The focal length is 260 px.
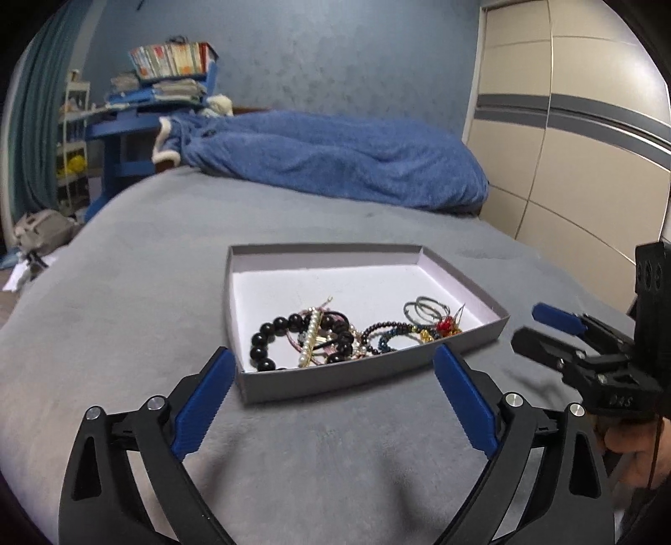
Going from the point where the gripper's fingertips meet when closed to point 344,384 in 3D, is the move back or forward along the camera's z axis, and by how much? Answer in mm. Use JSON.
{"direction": "forward", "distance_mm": 47}

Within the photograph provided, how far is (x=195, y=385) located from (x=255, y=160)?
926mm

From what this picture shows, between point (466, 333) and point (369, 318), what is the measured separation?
101 millimetres

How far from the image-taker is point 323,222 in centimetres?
54.0

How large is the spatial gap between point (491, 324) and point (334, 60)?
1.846 meters

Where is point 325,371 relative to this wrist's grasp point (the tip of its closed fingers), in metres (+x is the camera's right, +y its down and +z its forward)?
(-0.006, 0.026, 0.029)

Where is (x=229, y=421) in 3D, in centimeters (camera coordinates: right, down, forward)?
(-7.0, 9.5, 14.0)

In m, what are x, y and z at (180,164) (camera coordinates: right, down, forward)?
(-0.559, -0.406, 0.742)

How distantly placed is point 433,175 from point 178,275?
3.171 ft

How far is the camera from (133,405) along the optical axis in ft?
0.399

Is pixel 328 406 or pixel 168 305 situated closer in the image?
pixel 328 406

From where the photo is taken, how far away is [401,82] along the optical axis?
56.45 inches

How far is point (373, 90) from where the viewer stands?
1.446 m

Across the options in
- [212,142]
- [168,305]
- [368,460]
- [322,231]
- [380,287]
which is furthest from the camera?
[212,142]

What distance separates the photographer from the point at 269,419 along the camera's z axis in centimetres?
14.9

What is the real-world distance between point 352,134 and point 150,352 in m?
1.124

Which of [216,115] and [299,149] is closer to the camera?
[299,149]

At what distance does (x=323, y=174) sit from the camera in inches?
35.19

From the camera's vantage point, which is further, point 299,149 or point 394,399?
point 299,149

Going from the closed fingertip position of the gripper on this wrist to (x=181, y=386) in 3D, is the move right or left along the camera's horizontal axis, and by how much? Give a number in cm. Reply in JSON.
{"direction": "left", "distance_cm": 5.5}

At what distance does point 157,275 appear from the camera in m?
0.259

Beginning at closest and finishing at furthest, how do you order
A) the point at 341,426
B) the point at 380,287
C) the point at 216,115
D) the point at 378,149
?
the point at 341,426 → the point at 380,287 → the point at 378,149 → the point at 216,115

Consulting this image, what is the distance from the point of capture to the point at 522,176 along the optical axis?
4.046 ft

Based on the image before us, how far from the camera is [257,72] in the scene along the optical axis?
48.41 inches

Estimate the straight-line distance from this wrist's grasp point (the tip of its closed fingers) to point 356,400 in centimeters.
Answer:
7.6

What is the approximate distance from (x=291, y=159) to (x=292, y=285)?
73.5cm

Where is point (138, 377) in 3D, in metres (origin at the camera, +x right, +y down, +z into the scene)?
(-0.150, 0.077, 0.142)
